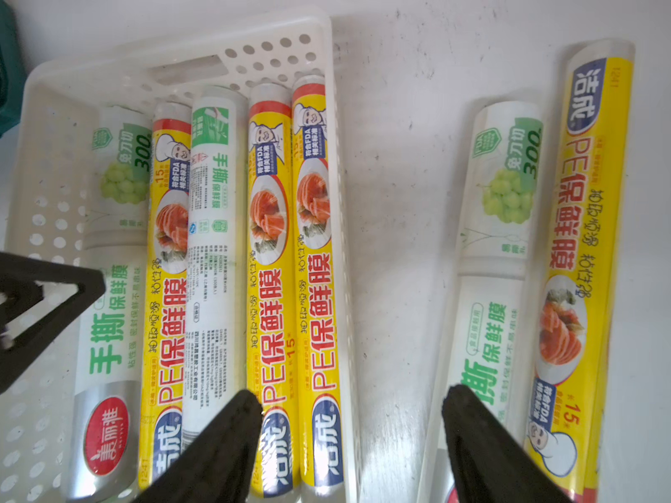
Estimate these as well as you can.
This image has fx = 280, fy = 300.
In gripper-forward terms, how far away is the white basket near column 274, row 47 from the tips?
0.193 m
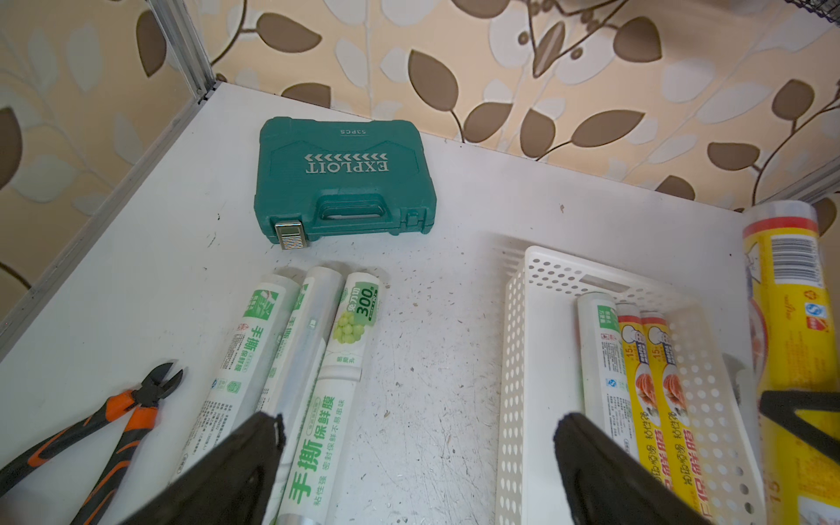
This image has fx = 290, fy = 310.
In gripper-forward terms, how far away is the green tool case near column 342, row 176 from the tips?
0.358 m
